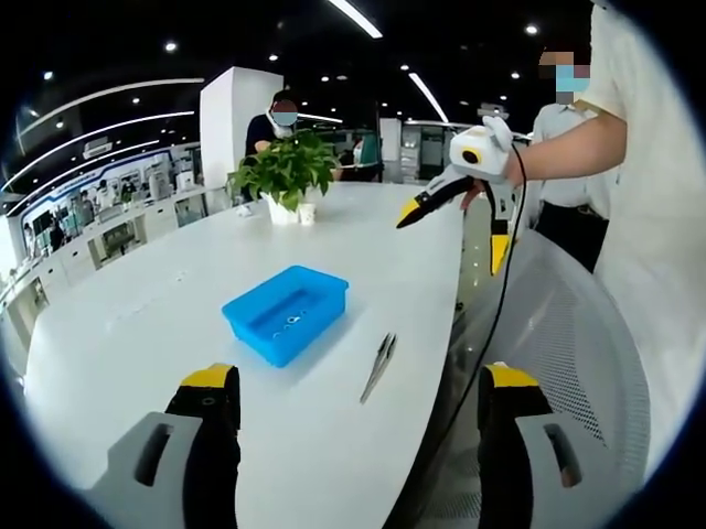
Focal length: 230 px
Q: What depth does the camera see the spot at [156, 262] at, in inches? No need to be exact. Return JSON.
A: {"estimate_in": 22}
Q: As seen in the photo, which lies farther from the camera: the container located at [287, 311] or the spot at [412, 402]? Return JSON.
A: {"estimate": "container located at [287, 311]"}
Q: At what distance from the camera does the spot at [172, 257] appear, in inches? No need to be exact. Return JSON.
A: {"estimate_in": 23}
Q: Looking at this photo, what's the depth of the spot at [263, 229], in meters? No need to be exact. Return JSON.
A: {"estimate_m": 0.77}
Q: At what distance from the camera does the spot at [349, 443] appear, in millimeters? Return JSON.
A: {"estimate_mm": 182}
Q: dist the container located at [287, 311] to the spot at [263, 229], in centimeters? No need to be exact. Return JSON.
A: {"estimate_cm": 50}
